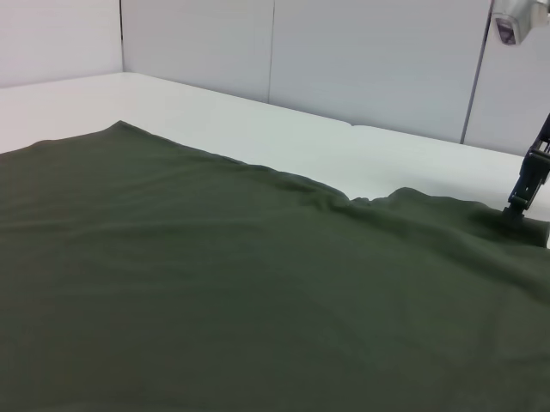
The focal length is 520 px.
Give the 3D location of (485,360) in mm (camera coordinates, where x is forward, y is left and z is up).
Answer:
(357, -146, -102)

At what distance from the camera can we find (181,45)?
43.01 inches

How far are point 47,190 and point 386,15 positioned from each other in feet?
1.957

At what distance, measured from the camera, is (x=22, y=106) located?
2.831 feet

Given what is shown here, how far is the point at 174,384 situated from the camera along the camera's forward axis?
1.045 ft

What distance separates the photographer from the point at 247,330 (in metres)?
0.371

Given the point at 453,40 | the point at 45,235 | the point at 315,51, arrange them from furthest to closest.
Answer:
the point at 315,51, the point at 453,40, the point at 45,235

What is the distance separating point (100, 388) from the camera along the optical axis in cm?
31.2

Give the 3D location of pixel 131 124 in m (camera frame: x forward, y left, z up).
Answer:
(0.827, 0.217, 0.135)

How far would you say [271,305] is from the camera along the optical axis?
0.400 meters

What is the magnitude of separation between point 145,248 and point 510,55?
623 millimetres

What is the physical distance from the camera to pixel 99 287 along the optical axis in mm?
408

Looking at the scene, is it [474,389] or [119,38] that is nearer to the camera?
[474,389]

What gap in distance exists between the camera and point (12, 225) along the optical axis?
1.614 feet

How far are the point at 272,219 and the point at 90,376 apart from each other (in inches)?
10.40

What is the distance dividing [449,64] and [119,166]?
1.746 ft

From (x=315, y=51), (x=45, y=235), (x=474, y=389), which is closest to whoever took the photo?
(x=474, y=389)

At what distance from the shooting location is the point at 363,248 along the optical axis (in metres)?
0.494

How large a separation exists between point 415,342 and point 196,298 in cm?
16.4

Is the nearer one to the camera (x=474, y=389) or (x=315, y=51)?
(x=474, y=389)

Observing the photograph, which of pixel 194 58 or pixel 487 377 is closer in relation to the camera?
pixel 487 377

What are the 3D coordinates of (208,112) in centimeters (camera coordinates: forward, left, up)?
(93.3, 10.8, 17.3)

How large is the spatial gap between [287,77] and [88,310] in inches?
28.15
